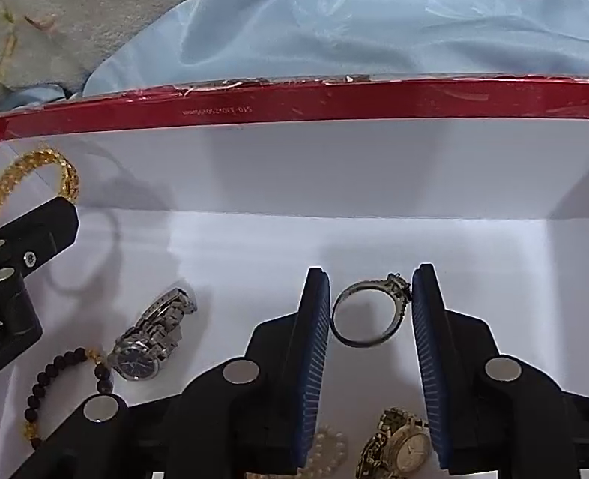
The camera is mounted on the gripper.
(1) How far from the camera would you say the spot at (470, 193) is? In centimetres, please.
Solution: 18.4
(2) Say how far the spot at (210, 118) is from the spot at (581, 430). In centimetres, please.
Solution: 16.1
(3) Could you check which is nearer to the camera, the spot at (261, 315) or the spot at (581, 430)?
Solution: spot at (581, 430)
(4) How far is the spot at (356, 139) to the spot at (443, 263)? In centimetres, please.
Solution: 7.3
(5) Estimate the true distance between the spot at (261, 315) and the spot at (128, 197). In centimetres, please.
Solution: 10.6
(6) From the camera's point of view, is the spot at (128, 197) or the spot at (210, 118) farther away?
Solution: spot at (128, 197)
